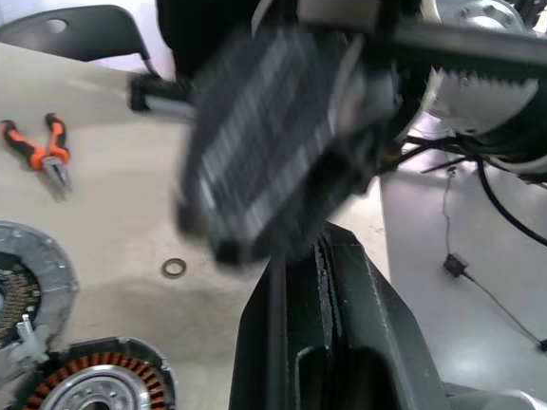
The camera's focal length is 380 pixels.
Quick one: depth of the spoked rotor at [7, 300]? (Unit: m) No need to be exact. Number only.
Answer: 0.20
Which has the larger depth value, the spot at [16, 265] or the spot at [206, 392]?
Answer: spot at [206, 392]
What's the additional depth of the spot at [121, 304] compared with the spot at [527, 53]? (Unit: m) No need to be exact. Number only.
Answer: 0.19
